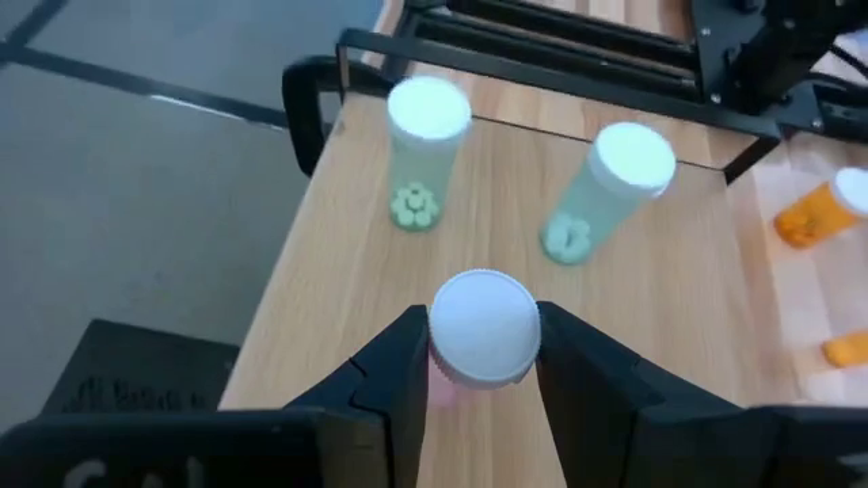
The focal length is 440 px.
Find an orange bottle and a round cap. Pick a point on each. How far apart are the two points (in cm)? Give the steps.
Orange bottle: pixel (830, 209), depth ~ 35.5 cm
Round cap: pixel (429, 103), depth ~ 13.5 cm
Gap in the image plane ~ 32.3 cm
Depth gap = 35.5 - 13.5 = 22.0 cm
Distance = sqrt(gap in the image plane**2 + depth gap**2) = sqrt(32.3**2 + 22.0**2) = 39.1 cm
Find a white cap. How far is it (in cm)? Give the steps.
Position in the image: (483, 316)
Opposite edges: (484, 270), (484, 388)
Span in the image = 388 - 270 = 118 px
True span ~ 2.7 cm
Depth = focal length * true span / span in the image = 440 * 2.7 / 118 = 10.1 cm
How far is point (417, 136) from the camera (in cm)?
13.0
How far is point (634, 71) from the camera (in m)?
0.45
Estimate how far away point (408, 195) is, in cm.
16.8
